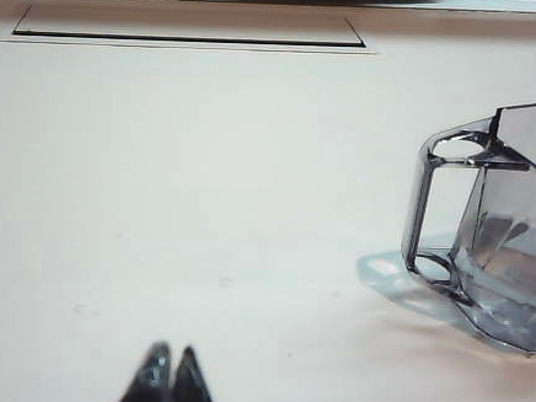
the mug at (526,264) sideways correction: right by 141 mm
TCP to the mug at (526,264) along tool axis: 130 mm
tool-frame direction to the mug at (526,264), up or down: down
